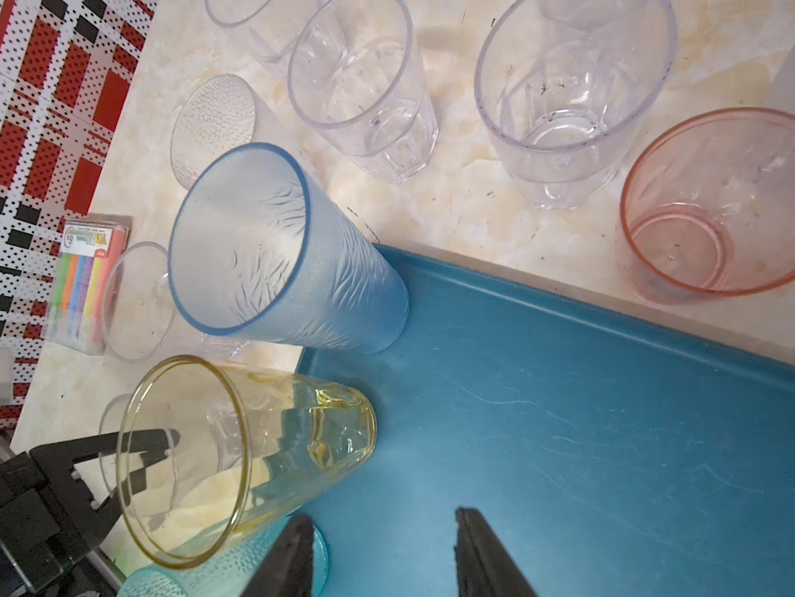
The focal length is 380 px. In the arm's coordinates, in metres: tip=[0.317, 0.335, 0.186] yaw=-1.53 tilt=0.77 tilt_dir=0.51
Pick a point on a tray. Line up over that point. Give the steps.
Tray: pixel (687, 481)
Spot straight below the gripper: (485, 467)
Offset right in the picture ≈ 0.107 m
Offset up in the picture ≈ -0.001 m
Picture right, in the arm's axes = (cos(yaw), sin(yaw)) = (cos(-1.53), sin(-1.53)) = (0.041, -0.999)
Picture up, in the arm's axes = (-sin(yaw), cos(yaw)) = (0.999, 0.041)
Move = offset right × picture right + offset up × picture up = 0.107 × (0.041, -0.999) + (-0.001) × (0.999, 0.041) = (0.003, -0.107) m
Target = tip + move = (0.317, 0.335) + (0.003, -0.107) = (0.320, 0.228) m
Length of the move = √(0.003² + (-0.107)²) = 0.107 m
Already lined up (within 0.02 m)? 0.107 ≥ 0.02, so no
